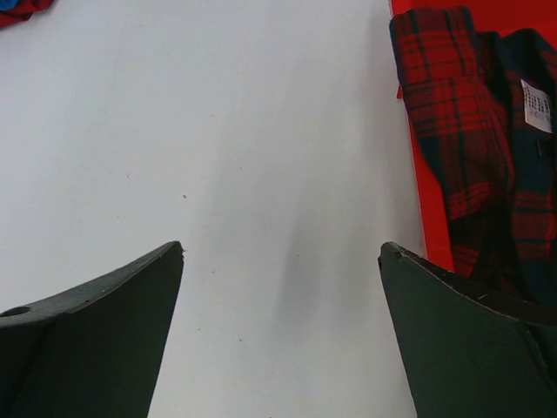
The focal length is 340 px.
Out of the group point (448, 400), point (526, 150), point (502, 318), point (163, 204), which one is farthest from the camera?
point (163, 204)

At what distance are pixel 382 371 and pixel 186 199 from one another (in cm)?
23.5

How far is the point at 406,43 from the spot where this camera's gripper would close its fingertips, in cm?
14.1

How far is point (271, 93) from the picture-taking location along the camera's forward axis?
0.349 meters

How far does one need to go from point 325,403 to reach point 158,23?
442mm

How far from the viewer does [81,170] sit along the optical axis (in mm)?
373

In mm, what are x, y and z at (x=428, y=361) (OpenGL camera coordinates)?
(44, -45, -99)

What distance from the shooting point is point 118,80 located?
393mm

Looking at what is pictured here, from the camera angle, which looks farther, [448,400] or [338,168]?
[338,168]

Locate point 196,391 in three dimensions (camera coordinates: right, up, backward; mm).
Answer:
(-73, -158, -294)

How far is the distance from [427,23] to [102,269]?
13.55 inches

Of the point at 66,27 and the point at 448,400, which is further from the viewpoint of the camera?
the point at 66,27

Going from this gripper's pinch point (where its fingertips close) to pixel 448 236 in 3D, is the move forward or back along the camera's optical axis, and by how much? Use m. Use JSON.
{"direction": "forward", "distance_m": 0.057}

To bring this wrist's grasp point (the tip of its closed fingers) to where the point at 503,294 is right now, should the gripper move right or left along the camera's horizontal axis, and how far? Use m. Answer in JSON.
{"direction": "right", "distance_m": 0.057}

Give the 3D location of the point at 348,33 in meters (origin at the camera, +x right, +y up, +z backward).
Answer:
(0.072, 0.185, -0.351)

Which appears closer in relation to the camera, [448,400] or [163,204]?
[448,400]

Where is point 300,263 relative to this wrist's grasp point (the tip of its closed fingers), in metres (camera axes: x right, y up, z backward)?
(0.020, -0.030, -0.152)

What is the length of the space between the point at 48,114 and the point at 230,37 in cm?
23.7

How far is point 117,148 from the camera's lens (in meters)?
0.370

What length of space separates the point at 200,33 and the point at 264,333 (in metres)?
0.334

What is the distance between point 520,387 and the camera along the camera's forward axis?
0.206 feet

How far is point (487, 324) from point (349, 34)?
35.1cm

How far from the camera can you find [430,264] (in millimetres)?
111

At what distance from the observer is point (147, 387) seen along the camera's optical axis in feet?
0.365

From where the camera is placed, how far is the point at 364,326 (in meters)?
0.279

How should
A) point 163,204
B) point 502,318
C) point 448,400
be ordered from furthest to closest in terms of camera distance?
1. point 163,204
2. point 448,400
3. point 502,318

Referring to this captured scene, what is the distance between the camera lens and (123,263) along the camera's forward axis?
1.102 feet
